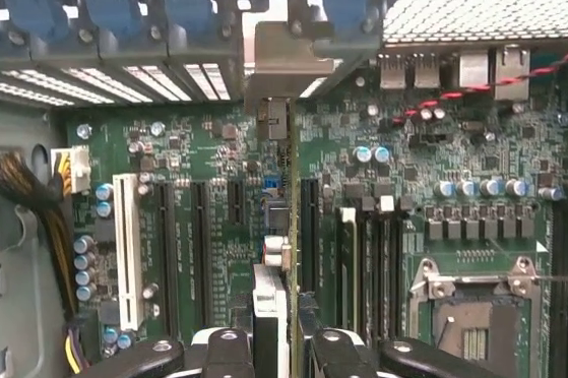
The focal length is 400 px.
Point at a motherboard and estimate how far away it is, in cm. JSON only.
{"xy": [425, 218], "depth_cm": 22.7}
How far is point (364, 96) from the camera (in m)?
0.223
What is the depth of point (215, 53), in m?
0.117
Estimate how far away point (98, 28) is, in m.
0.114
